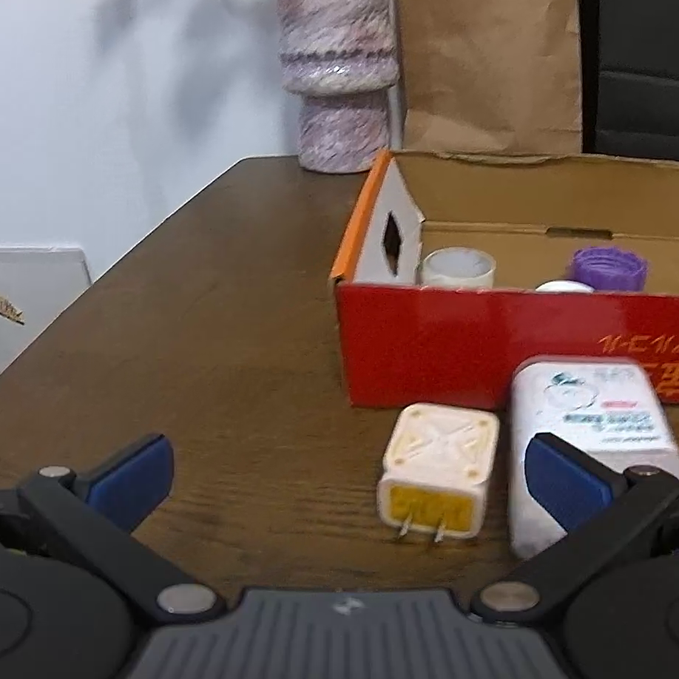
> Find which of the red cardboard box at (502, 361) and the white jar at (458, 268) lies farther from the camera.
white jar
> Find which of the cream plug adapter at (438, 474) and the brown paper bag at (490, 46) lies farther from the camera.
brown paper bag
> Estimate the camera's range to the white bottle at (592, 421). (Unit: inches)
7.5
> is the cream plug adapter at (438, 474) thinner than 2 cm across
No
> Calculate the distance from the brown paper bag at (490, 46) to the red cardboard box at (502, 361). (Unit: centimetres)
45.1
